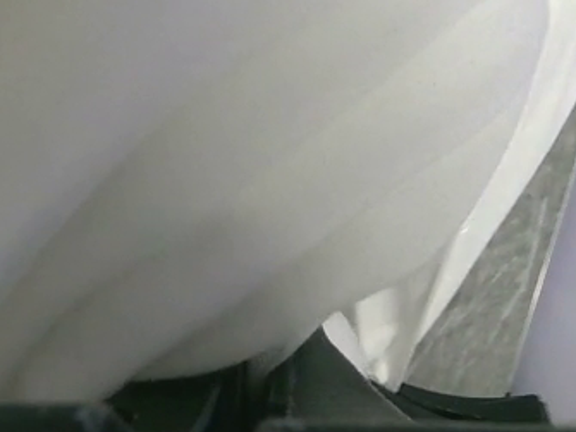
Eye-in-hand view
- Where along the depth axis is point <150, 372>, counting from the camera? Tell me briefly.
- About 9.2 centimetres from the camera.
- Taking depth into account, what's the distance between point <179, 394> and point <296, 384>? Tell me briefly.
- The distance is about 1.5 centimetres.
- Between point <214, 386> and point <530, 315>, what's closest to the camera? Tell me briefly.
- Point <214, 386>.
